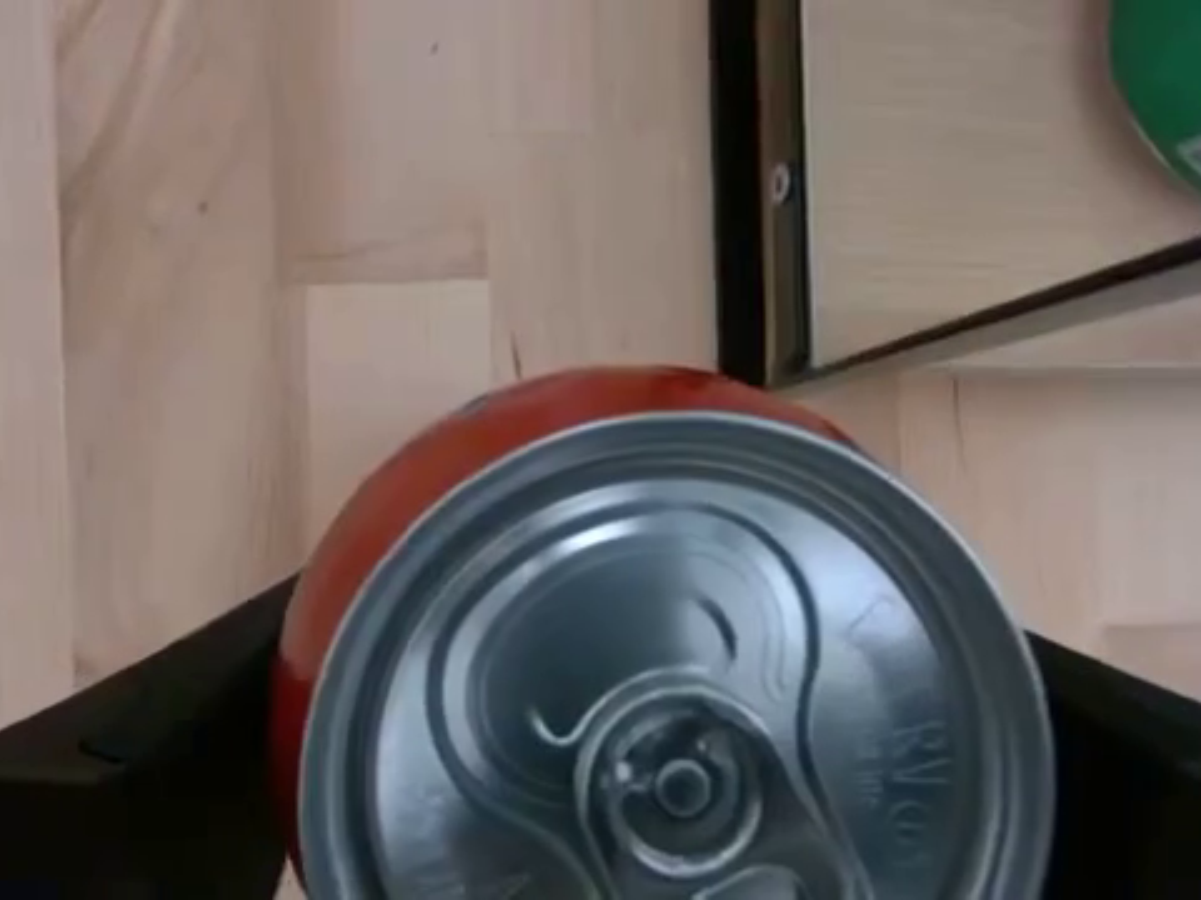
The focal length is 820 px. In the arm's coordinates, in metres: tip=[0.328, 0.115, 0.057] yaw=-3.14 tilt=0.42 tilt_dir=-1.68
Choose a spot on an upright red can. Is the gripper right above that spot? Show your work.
Upright red can: at (659, 671)
Spot straight below the gripper: (600, 594)
Offset right in the picture ≈ -0.001 m
Offset up in the picture ≈ -0.001 m
Picture right, in the arm's axes = (cos(yaw), sin(yaw)) = (cos(-3.14), sin(-3.14)) = (-1.000, -0.002)
Picture up, in the arm's axes = (-sin(yaw), cos(yaw)) = (0.002, -1.000)
Move = offset right × picture right + offset up × picture up = -0.001 × (-1.000, -0.002) + (-0.001) × (0.002, -1.000) = (0.001, 0.001) m
Target = tip + move = (0.328, 0.115) + (0.001, 0.001) = (0.329, 0.116) m
Distance to move = √(0.001² + 0.001²) = 0.001 m
Lined up (within 0.02 m)? 0.001 < 0.02, so yes
